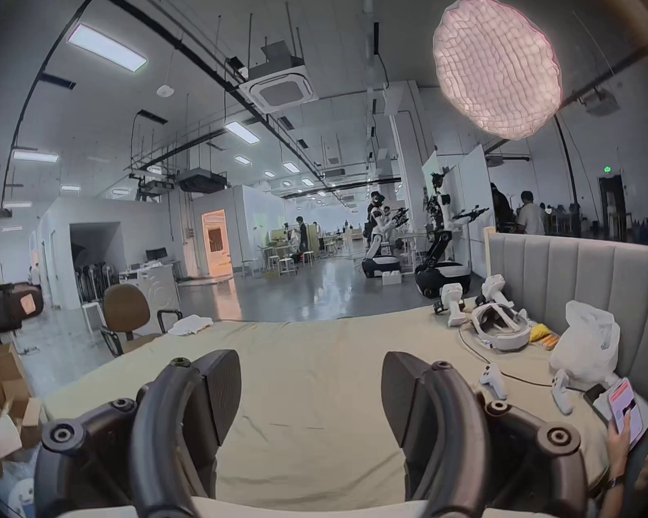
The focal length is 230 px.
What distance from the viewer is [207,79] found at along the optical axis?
12.769 ft

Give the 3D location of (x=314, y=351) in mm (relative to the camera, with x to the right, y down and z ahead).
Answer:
(-38, 383, 904)

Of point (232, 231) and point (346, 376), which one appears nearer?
point (346, 376)

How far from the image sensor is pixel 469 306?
1.021 meters

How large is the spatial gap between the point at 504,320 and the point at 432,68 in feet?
22.630

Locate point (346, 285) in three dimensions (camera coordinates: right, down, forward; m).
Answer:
(0.405, 0.481, 4.137)

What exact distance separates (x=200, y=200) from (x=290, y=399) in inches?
328.58

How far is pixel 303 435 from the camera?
1.492 ft

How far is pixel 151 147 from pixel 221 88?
365.5 cm

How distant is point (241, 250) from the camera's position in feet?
23.691

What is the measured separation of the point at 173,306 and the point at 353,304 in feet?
7.943

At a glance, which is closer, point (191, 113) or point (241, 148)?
point (191, 113)

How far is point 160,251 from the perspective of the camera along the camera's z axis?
20.977 ft

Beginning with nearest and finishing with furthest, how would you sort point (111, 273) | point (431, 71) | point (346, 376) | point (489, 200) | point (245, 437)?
1. point (245, 437)
2. point (346, 376)
3. point (489, 200)
4. point (431, 71)
5. point (111, 273)

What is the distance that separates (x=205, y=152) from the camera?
257.70 inches

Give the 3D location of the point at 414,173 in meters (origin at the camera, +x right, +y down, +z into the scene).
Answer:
(2.425, -2.270, 5.563)

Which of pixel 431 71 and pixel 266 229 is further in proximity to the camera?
pixel 266 229

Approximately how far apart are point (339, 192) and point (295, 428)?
299.35 inches

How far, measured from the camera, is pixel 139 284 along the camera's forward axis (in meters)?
2.075

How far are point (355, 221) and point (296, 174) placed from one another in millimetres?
2665

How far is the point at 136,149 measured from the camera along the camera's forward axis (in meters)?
5.509

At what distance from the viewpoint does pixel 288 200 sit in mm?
7899

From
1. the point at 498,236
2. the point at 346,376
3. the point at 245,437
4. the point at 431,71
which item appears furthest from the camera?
the point at 431,71
